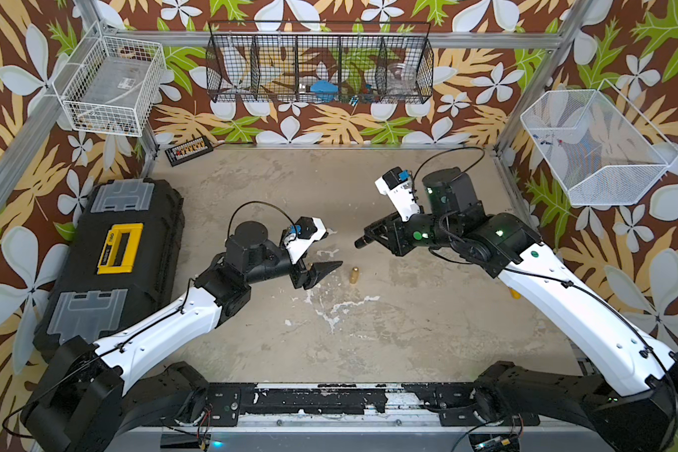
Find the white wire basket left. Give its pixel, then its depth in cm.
(111, 88), 86.9 cm
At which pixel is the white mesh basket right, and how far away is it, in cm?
(604, 152), 82.5 cm
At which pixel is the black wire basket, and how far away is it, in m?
(275, 62), 0.995 m
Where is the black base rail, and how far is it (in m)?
(455, 404), 0.758 m
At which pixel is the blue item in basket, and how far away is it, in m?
(325, 90), 0.956 m
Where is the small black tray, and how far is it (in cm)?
(185, 150), 119.2 cm
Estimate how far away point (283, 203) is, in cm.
108.8
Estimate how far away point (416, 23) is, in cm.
93.2
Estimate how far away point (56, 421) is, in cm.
42.0
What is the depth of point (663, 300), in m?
0.681
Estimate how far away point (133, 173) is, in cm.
117.8
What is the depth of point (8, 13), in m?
0.662
